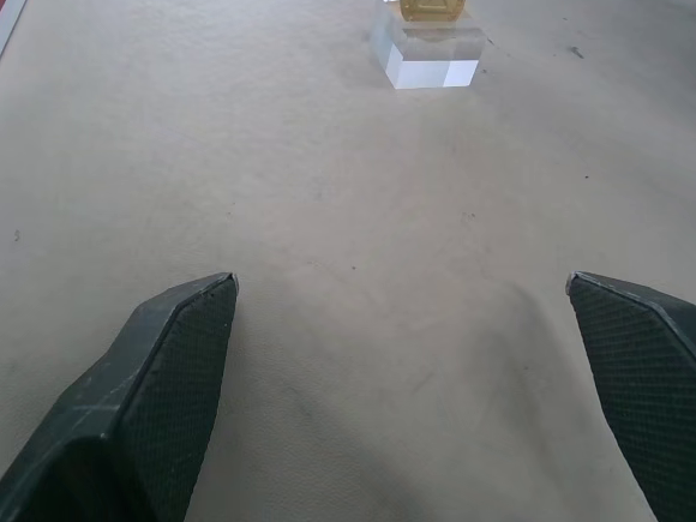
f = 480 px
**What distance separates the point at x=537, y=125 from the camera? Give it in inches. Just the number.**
6.2

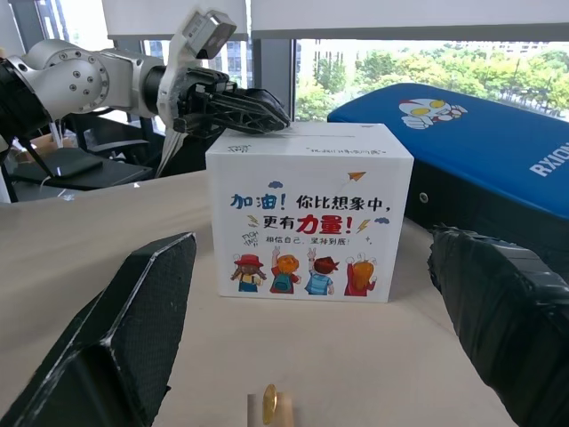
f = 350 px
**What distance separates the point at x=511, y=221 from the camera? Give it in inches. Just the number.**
12.4

